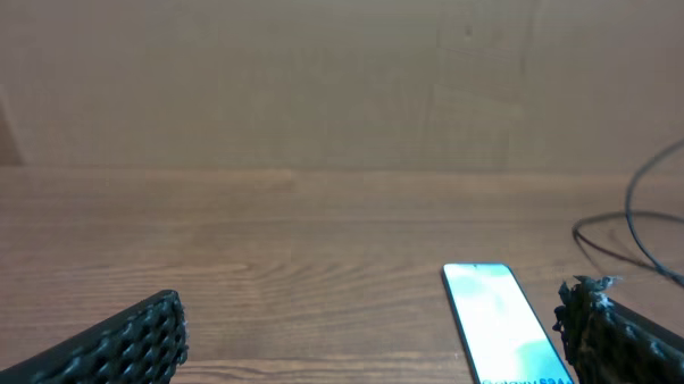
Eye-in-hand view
From the tips of the fingers, how far forward along the approach axis is the phone? Round it.
Answer:
Roughly 15 centimetres.
Which way should you move, and how far in each direction, so you point directly at the phone? Round it.
Answer:
Right 12 centimetres, down 19 centimetres.
